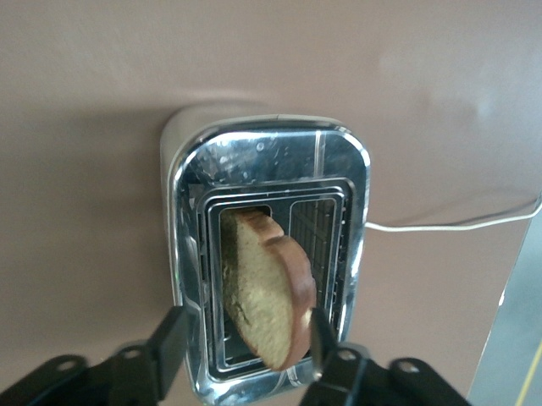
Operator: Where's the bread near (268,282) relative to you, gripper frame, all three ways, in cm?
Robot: 0.8 cm right, 0.3 cm up, 4.8 cm forward
